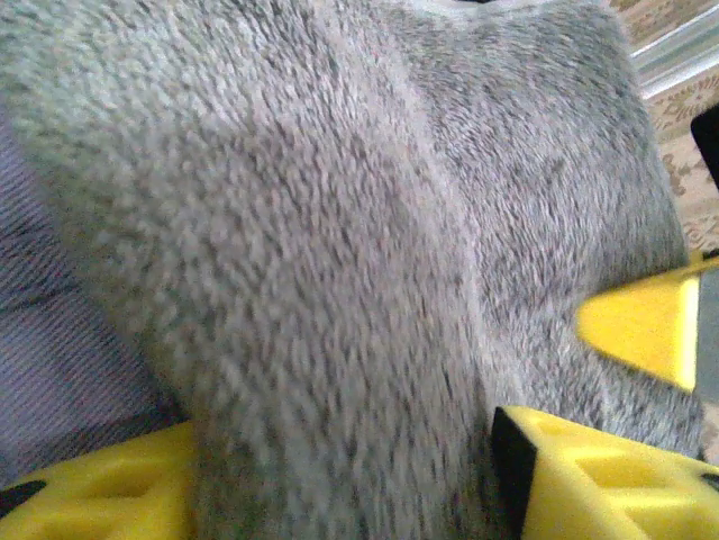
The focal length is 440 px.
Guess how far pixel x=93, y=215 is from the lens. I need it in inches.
2.8 inches
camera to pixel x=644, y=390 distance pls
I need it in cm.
14.1 centimetres
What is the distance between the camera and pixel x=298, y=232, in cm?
8.4 centimetres
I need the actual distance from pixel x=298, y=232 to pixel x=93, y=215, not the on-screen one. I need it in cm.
3.4 centimetres
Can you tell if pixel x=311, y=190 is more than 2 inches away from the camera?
Yes
